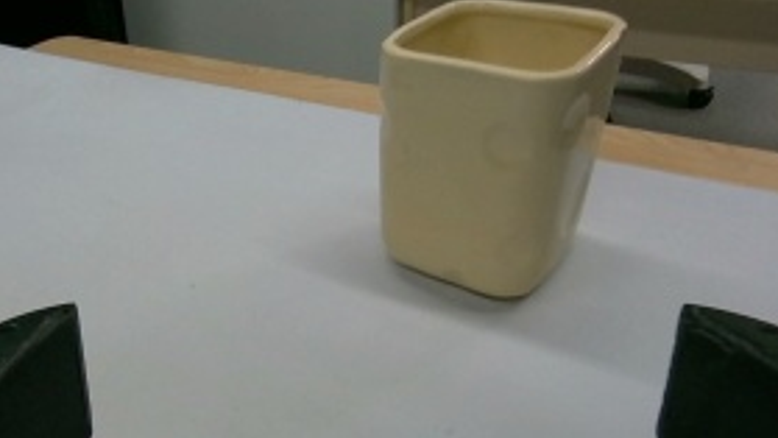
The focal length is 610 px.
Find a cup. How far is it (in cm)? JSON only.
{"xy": [497, 143], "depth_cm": 22.9}
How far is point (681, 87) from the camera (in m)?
1.743
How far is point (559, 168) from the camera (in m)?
0.233
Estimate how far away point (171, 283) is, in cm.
31.0
